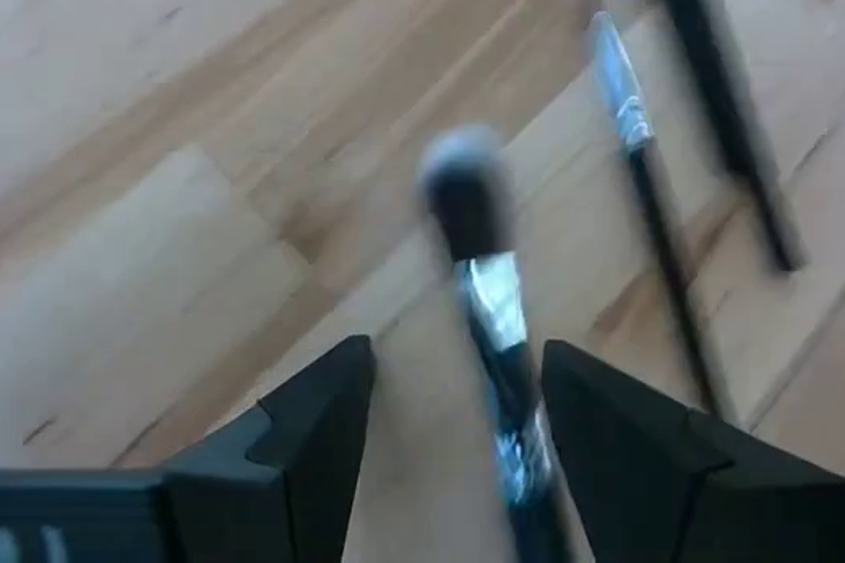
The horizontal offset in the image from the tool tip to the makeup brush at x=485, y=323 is 0.4 centimetres to the right.
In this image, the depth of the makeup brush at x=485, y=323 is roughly 10.6 centimetres.
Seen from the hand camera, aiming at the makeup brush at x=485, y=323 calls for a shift up.
